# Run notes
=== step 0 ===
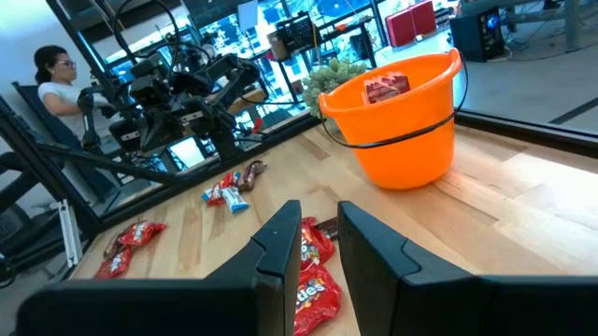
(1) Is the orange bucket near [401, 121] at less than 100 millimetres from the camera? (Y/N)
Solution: N
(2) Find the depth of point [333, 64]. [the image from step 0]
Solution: 610 millimetres
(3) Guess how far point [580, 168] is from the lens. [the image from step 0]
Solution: 308 millimetres
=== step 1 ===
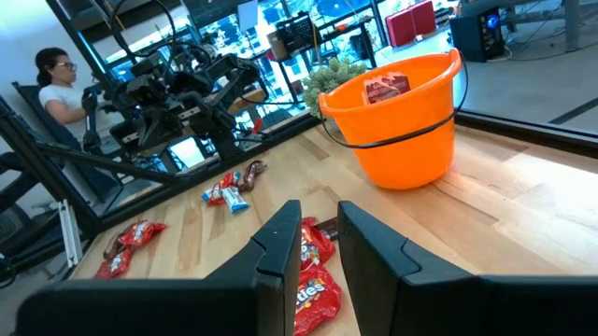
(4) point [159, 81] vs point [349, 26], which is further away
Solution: point [349, 26]
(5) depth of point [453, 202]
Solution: 339 millimetres
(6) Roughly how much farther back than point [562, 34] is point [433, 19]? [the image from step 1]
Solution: 1038 millimetres
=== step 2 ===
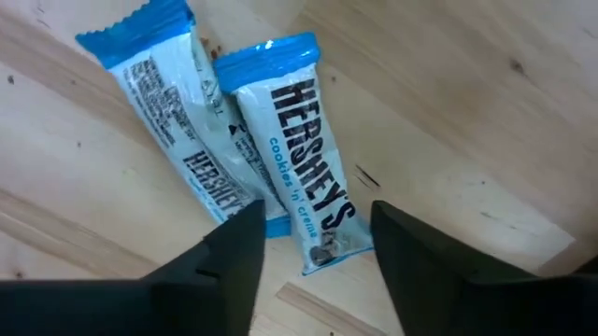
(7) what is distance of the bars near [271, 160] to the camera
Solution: 96 millimetres
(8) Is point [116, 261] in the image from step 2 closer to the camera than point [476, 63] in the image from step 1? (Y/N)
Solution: Y
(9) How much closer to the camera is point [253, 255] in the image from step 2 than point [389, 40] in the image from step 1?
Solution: 4062 millimetres
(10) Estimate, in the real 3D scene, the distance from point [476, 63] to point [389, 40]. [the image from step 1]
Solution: 1193 millimetres
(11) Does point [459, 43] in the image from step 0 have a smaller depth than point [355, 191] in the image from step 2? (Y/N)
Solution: N
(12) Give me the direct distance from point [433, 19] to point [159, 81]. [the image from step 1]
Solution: 4592 millimetres
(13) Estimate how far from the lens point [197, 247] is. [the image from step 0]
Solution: 476 millimetres
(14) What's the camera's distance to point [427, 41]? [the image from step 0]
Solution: 4143 millimetres
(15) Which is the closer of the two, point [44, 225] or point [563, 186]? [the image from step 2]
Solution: point [563, 186]
